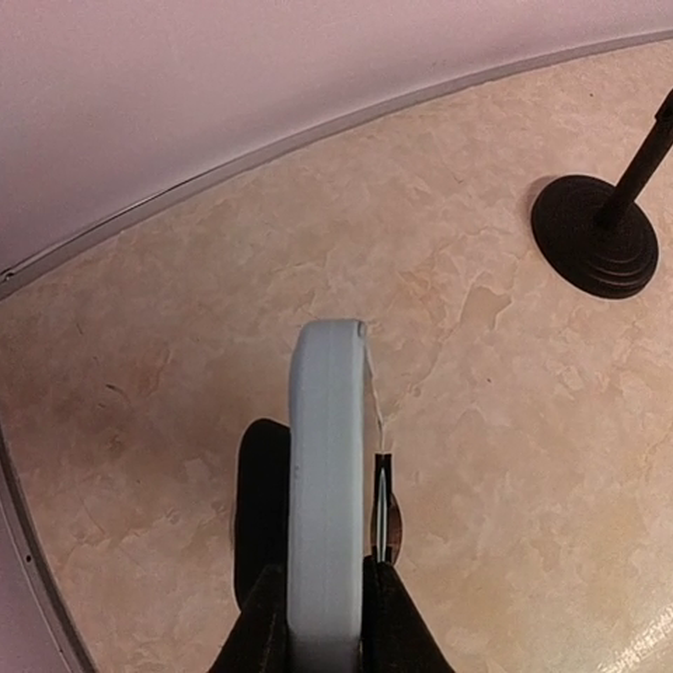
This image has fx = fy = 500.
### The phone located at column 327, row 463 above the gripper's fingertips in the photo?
yes

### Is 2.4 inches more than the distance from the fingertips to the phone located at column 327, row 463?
yes

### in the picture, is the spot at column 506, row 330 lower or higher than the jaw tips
higher

